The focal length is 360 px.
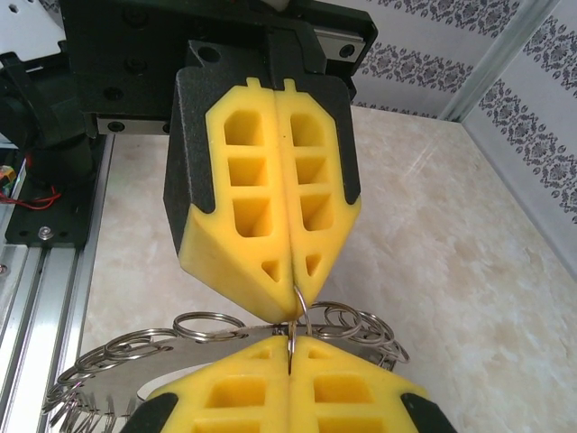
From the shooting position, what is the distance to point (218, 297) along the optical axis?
0.376 metres

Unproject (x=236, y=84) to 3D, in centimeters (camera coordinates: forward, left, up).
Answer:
(9.8, 1.4, 3.8)

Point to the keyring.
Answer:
(112, 350)

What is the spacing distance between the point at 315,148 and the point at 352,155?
13 millimetres

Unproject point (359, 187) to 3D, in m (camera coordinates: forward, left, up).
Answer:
(0.109, -0.022, 0.010)

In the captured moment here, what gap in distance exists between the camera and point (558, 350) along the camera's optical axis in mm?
472

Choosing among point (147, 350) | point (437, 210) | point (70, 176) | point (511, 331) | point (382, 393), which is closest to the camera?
point (382, 393)

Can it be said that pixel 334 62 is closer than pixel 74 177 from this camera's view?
Yes

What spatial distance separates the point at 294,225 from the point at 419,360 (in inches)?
14.66

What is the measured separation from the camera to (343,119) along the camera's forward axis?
0.362 feet

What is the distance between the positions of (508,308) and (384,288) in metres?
0.195

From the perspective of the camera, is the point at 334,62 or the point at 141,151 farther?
the point at 141,151

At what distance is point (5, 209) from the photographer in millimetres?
367

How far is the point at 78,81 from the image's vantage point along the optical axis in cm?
10.5

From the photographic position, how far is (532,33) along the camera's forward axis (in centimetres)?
70.3

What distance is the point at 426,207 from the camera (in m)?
0.578

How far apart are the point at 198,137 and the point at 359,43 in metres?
0.085

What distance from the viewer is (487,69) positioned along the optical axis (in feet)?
2.532
